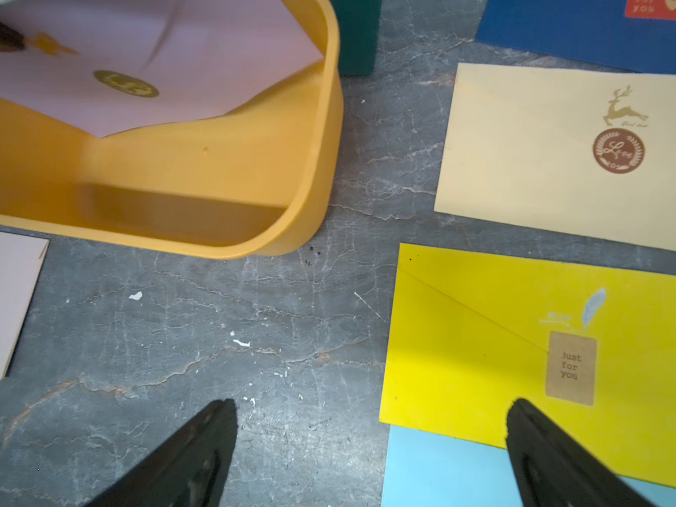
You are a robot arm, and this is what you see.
The lilac envelope at (170, 66) lands on which side, left or right, if the image is flipped side-to-side? -> right
In this photo, which edge of the lilac envelope at (170, 66) faces toward the yellow envelope at (587, 316): right or left? -> right
With col = int(2 * x / width), which index would the yellow envelope at (587, 316) get, column 0 or column 1? -> column 1
Suppose the image is mirrored top-to-bottom; is the lilac envelope at (170, 66) then positioned lower in it than the yellow envelope at (587, 316)? -> yes
